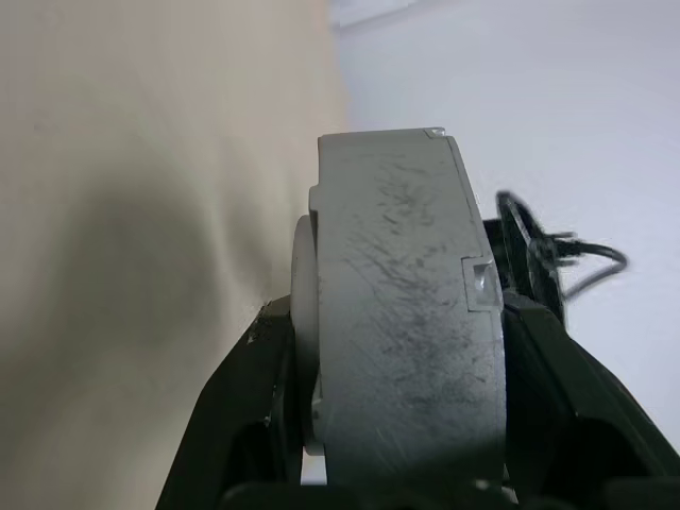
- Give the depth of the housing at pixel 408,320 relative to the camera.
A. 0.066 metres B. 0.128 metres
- A
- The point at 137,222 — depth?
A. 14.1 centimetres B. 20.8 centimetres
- A
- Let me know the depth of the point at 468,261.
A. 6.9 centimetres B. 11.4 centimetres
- A
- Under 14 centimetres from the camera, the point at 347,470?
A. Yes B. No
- A
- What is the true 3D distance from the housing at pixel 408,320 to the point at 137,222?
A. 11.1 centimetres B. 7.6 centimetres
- A
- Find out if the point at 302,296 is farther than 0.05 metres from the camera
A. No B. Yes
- B
